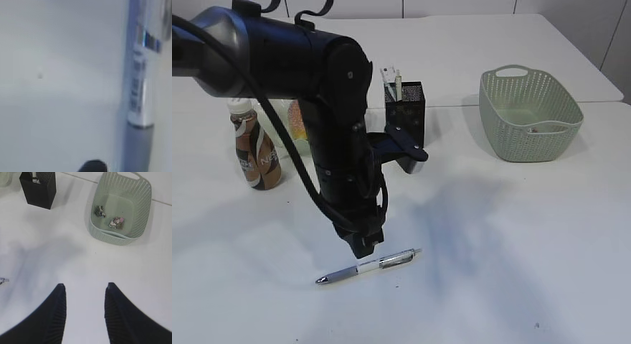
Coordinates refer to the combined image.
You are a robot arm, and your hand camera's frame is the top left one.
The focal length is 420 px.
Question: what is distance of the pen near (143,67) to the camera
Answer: About 16.7 cm.

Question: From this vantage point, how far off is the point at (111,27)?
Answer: About 17.0 cm.

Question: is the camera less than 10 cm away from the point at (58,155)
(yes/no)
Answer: No.

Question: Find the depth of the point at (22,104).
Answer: About 18.4 cm.

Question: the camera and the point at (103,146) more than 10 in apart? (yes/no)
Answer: No.

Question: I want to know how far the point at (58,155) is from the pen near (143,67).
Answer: About 5.6 cm.

